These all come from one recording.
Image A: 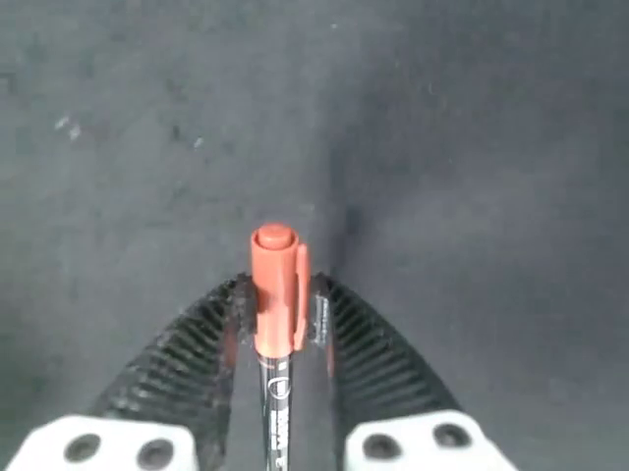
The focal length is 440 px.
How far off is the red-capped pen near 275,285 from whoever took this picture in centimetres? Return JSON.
{"value_cm": 12.5}
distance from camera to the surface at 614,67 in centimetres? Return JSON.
{"value_cm": 11.4}
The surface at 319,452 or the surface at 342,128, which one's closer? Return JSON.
{"value": "surface at 342,128"}
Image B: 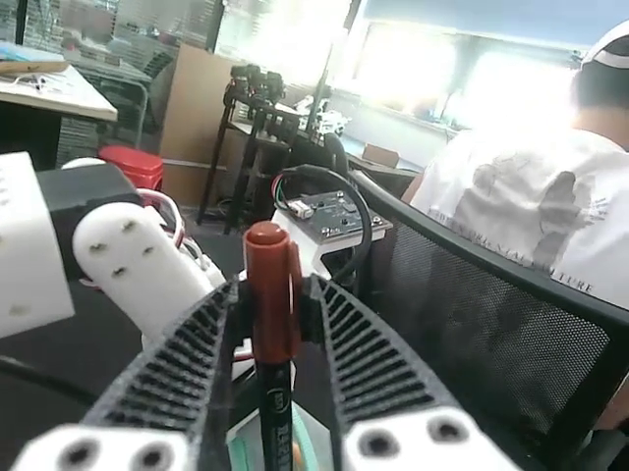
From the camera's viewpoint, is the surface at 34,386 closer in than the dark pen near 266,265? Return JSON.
{"value": false}
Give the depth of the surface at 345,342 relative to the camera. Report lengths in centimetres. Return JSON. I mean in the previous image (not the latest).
{"value_cm": 10.4}
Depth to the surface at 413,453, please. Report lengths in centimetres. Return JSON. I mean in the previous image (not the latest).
{"value_cm": 7.4}
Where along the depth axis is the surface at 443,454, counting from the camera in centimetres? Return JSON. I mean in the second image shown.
{"value_cm": 7.5}
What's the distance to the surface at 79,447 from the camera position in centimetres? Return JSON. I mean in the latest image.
{"value_cm": 7.1}
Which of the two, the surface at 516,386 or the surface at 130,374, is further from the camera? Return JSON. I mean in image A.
{"value": "surface at 516,386"}
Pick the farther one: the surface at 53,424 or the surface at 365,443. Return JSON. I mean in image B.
{"value": "surface at 53,424"}
